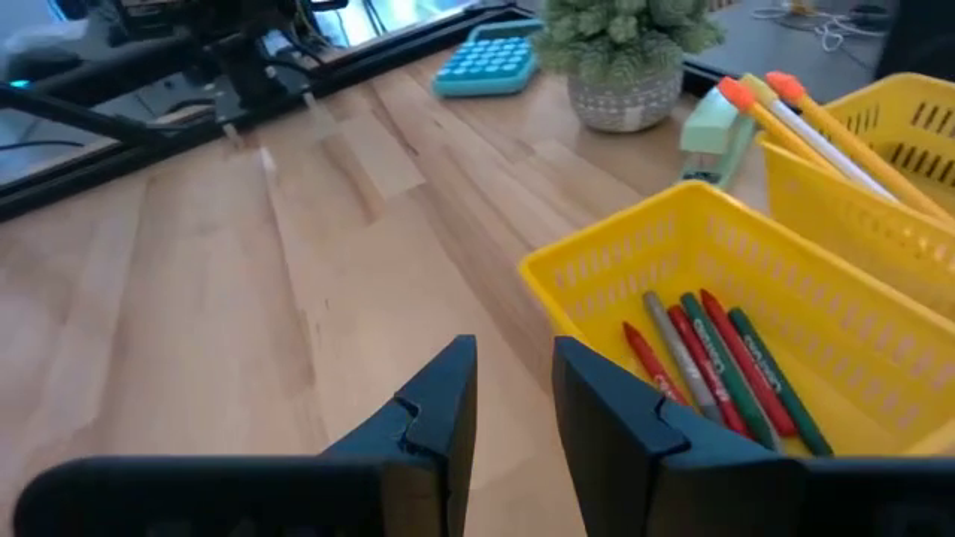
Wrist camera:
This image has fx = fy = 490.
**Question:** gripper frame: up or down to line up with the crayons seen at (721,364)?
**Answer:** Down.

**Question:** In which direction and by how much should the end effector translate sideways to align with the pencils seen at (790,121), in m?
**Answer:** Right: 0.165 metres.

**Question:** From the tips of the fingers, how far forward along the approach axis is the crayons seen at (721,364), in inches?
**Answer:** About 4.1 inches.

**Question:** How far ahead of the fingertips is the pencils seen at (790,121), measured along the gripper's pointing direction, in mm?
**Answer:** About 187 millimetres.

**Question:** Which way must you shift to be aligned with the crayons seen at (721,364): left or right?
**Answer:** Right.

